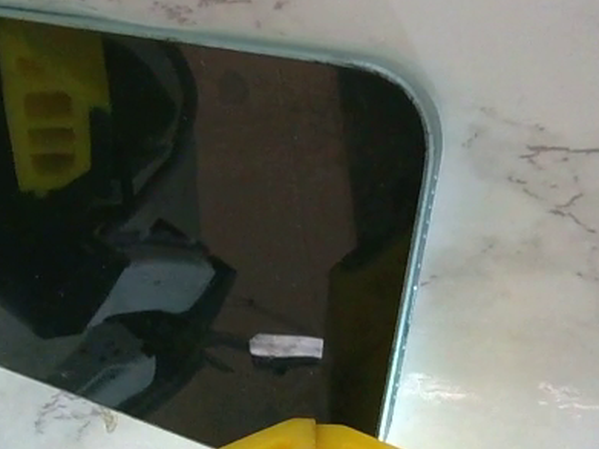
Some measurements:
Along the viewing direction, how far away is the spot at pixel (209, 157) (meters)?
Looks like 0.111 meters.

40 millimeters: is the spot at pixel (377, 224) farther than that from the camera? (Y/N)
Y

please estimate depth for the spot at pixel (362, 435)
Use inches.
Maybe 3.3 inches.

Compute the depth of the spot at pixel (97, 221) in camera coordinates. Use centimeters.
12.2 centimeters, roughly.

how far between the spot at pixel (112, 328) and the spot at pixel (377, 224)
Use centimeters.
Just about 6.3 centimeters.

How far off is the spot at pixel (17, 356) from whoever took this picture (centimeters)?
Depth: 14.1 centimeters.

